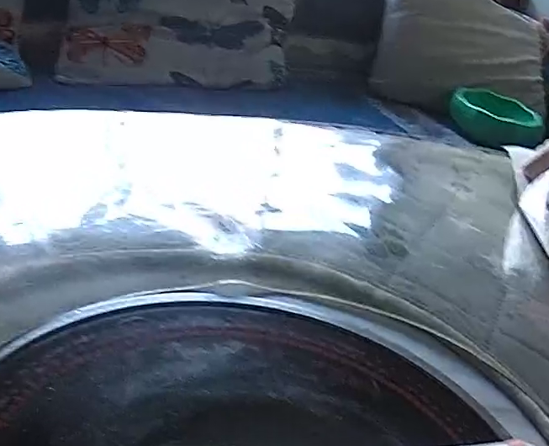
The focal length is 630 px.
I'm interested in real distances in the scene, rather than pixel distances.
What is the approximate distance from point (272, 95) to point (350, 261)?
55.24 inches

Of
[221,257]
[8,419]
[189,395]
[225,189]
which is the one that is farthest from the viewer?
[225,189]

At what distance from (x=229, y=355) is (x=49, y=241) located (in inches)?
4.34

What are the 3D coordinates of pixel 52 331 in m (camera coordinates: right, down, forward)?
(-0.089, 0.042, 0.238)

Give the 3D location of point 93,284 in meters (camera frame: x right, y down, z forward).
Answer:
(-0.080, 0.025, 0.270)

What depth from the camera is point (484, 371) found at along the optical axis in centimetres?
27.5

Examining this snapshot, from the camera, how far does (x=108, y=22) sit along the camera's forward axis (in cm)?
157.2

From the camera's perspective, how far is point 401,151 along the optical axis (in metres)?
0.498

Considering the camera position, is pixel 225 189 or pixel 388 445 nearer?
pixel 388 445

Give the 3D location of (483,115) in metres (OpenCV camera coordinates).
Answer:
(0.560, -0.313, 1.628)

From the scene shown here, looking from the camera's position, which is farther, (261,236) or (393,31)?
(393,31)

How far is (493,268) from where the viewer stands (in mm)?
361

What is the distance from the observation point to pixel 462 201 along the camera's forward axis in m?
0.440

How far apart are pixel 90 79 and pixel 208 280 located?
139.4cm

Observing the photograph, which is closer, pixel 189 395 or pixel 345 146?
pixel 189 395

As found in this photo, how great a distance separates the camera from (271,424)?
0.220m

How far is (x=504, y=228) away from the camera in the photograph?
41.9 cm

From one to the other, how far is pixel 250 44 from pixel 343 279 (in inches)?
58.44

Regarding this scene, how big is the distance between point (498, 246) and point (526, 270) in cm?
2.7

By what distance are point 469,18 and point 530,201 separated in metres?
1.654

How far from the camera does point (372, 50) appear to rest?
6.354 ft

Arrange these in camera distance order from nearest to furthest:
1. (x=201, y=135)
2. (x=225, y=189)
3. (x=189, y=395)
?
(x=189, y=395), (x=225, y=189), (x=201, y=135)

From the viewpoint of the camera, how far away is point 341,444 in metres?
0.219
